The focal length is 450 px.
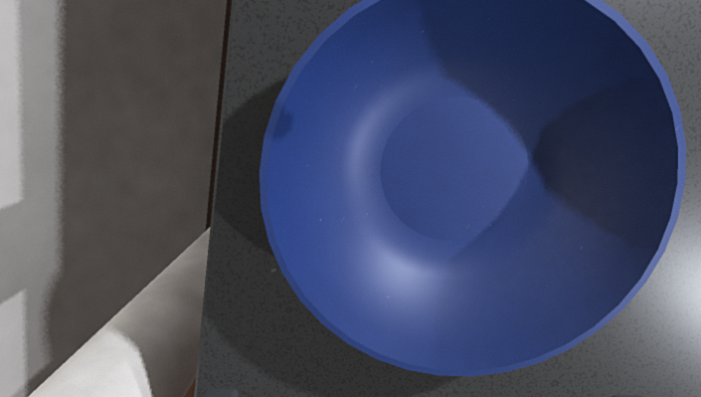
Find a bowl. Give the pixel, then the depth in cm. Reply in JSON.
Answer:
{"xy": [472, 170], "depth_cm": 21.8}

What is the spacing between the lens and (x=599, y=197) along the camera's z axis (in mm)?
201

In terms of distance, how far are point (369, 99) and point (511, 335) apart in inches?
5.05

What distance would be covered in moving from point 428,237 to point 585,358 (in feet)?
0.385

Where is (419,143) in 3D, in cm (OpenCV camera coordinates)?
(3.3, -2.7, 21.6)

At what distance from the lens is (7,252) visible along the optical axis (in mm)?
477

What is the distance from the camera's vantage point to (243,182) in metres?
0.232

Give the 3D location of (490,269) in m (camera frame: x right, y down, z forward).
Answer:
(0.071, 0.036, 0.225)

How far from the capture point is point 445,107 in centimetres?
21.0

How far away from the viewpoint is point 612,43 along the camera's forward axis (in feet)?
0.540

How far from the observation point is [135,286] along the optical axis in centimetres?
77.8

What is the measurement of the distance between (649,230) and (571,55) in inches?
3.17

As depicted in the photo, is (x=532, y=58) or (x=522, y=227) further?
(x=522, y=227)

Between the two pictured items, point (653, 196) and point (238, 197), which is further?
point (238, 197)

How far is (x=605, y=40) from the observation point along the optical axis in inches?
6.52

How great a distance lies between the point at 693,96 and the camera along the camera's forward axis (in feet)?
0.671

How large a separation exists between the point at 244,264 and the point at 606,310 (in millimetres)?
176

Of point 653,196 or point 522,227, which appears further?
point 522,227
